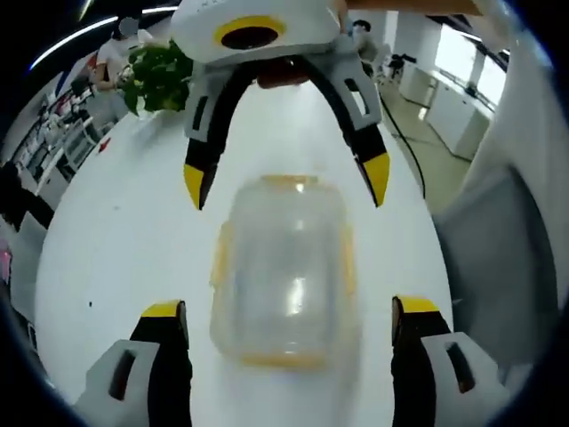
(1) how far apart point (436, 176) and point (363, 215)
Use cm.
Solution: 185.4 centimeters.
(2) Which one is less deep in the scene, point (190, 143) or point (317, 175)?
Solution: Point (190, 143).
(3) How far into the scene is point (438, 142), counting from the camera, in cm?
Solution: 178.7 centimeters.
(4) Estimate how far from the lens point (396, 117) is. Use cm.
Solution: 204.1 centimeters.
